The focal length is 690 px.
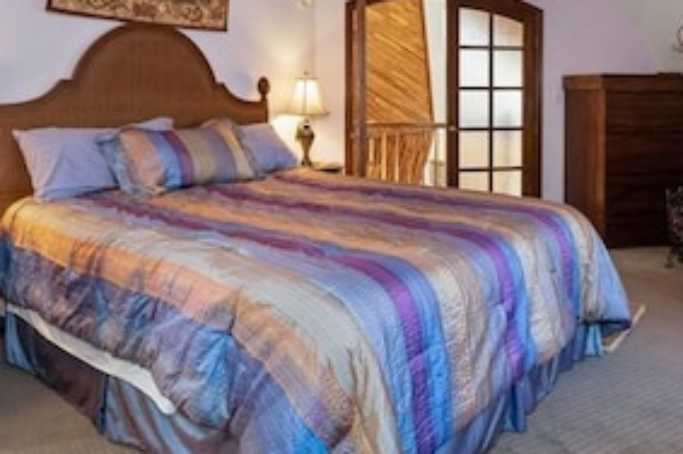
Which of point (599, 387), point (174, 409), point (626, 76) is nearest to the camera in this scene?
point (174, 409)

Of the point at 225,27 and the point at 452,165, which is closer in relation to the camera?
the point at 225,27

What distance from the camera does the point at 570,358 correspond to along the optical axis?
320 centimetres

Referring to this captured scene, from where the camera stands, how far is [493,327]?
2324mm

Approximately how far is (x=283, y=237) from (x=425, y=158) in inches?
150

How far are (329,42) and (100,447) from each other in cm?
359

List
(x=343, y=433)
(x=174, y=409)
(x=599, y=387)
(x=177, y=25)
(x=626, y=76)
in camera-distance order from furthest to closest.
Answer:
(x=626, y=76) → (x=177, y=25) → (x=599, y=387) → (x=174, y=409) → (x=343, y=433)

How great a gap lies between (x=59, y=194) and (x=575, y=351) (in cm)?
239

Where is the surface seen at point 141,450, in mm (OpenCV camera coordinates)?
(-680, 727, 2396)

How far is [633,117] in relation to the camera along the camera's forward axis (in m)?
4.88

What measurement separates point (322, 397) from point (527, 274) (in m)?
1.10

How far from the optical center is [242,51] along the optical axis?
4.55 metres

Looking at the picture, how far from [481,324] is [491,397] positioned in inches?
9.0

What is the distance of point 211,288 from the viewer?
2027 millimetres

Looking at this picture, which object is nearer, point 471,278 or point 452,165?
point 471,278

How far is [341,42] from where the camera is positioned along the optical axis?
516 centimetres

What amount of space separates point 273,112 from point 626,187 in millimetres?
2527

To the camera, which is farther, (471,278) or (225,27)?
(225,27)

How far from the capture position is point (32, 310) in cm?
271

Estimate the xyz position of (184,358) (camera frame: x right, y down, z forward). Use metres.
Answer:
(-0.46, 0.37, 2.04)

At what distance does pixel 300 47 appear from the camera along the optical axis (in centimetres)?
505

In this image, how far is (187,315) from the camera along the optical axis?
6.76ft

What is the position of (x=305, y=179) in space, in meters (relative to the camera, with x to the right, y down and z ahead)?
(-0.21, -0.27, 3.78)
